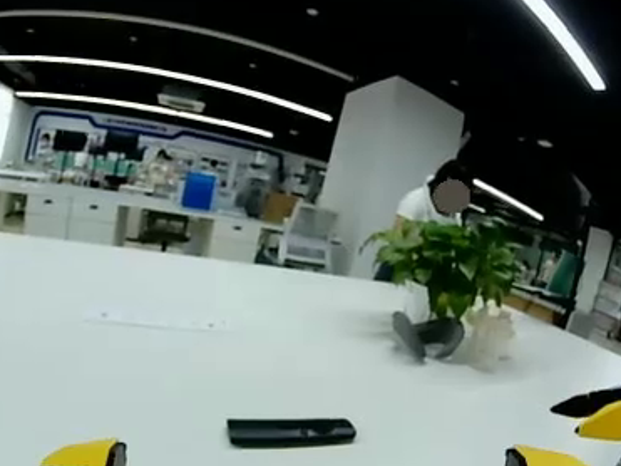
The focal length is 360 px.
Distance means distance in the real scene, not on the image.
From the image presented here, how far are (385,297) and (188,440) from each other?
932 mm

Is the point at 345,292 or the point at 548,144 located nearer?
the point at 345,292

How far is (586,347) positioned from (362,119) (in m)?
2.949

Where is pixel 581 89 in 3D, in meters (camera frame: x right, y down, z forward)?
(2.068, -1.192, 1.988)

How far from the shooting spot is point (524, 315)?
1.374 metres

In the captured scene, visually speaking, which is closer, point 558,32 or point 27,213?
point 558,32

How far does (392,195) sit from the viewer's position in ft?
10.058

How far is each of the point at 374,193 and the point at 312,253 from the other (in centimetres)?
76.1

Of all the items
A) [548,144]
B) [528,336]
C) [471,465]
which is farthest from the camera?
[548,144]

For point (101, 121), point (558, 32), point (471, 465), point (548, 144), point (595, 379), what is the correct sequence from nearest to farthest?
point (471, 465)
point (595, 379)
point (558, 32)
point (548, 144)
point (101, 121)

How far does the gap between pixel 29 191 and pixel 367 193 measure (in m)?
2.785

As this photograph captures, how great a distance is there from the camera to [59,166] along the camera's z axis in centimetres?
413.0

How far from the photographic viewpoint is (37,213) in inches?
78.70

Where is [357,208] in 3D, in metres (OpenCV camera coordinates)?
(0.423, -0.222, 3.193)

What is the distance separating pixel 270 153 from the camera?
5.683 metres

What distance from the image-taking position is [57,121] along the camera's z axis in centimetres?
454.3

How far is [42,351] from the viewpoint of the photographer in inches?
14.13

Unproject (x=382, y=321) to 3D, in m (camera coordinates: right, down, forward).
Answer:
(0.187, 0.226, 0.885)

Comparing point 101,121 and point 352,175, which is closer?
point 352,175

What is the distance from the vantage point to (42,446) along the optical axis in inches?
8.27

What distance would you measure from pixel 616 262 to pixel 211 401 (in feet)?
18.845

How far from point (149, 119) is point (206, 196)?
312.2cm

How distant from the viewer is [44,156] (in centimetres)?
407.9
